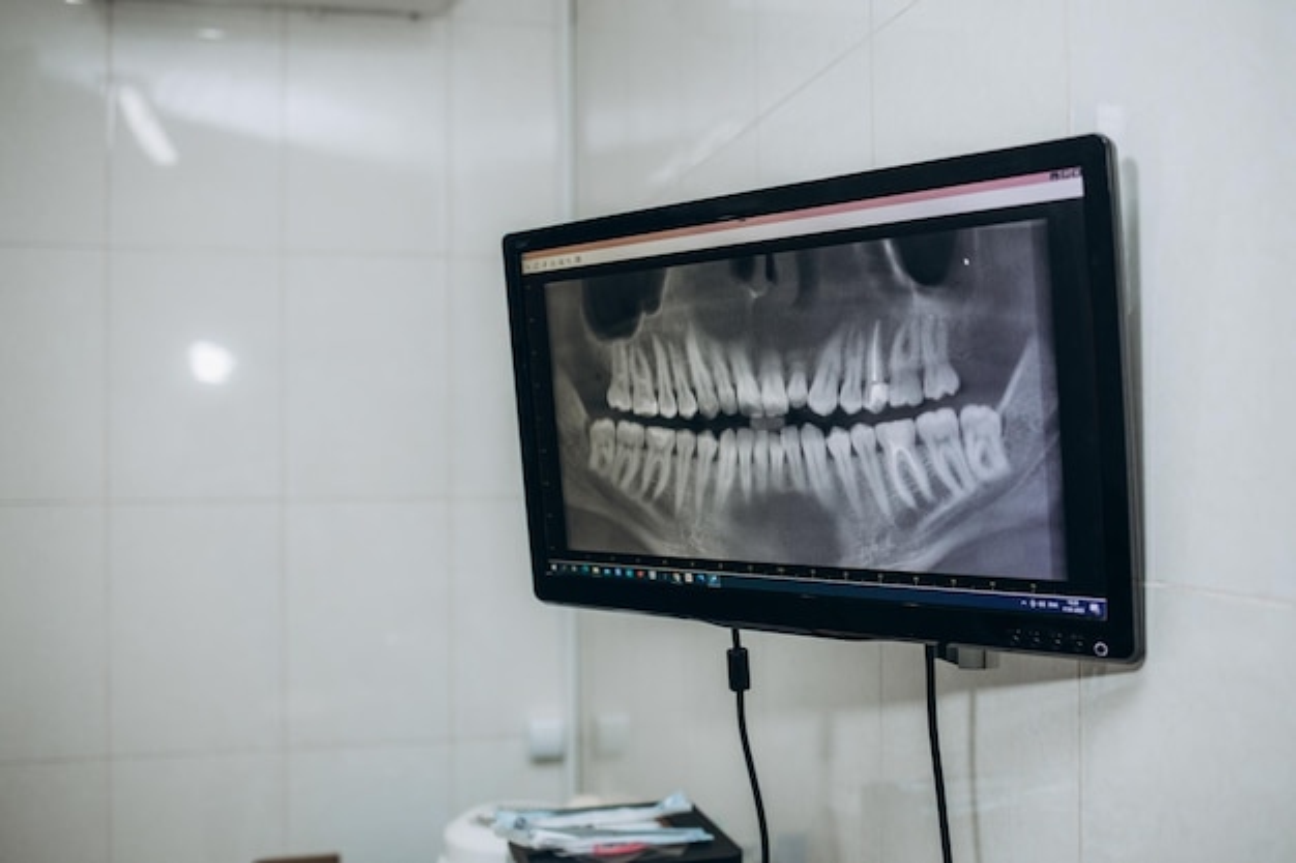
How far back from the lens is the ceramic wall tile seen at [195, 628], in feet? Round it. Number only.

8

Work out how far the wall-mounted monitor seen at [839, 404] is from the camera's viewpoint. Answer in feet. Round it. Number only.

4

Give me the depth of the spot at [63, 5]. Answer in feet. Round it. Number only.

8

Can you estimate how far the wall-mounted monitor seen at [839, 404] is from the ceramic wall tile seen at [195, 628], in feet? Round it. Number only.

4

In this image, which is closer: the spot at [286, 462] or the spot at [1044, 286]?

spot at [1044, 286]

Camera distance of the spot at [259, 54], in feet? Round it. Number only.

8

